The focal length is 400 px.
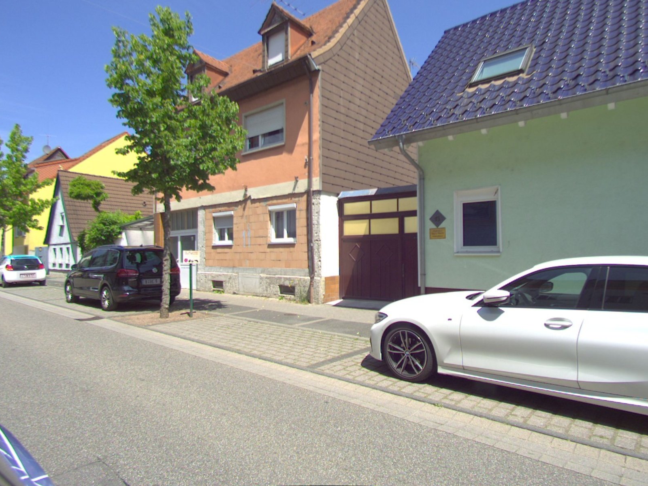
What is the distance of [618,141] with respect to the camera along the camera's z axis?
283 inches

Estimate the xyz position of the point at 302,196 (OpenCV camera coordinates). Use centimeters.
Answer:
(-65, -138, 1225)

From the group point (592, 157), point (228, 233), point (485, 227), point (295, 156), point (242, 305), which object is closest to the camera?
point (592, 157)

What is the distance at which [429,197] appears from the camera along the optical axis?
952 centimetres

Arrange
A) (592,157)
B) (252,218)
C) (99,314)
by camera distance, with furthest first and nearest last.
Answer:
1. (252,218)
2. (99,314)
3. (592,157)

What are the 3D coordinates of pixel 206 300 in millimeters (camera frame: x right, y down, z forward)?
(-3585, 1706, 12382)

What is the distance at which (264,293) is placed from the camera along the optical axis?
13.3 metres

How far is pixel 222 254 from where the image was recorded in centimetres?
1484

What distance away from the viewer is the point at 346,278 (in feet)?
40.4

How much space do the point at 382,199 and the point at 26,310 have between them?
1011 centimetres

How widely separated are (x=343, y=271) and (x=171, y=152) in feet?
19.5

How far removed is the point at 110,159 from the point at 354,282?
3178 centimetres

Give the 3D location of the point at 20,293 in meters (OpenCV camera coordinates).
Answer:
(-11.97, 1.91, 16.04)

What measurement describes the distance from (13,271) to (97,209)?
215 inches

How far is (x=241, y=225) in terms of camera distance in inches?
557

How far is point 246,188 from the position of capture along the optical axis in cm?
1394

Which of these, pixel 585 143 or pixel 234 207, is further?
pixel 234 207

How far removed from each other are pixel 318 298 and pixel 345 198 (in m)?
3.08

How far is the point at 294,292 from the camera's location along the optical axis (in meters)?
12.6

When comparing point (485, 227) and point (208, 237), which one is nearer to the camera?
point (485, 227)

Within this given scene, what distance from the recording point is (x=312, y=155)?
1195 centimetres

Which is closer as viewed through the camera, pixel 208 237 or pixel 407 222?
pixel 407 222

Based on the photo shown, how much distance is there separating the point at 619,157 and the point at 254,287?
405 inches
